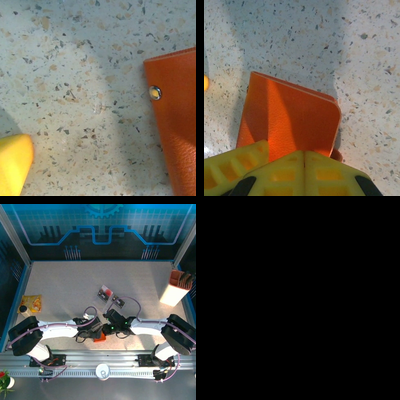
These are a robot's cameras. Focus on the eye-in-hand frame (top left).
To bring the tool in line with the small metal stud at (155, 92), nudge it right.
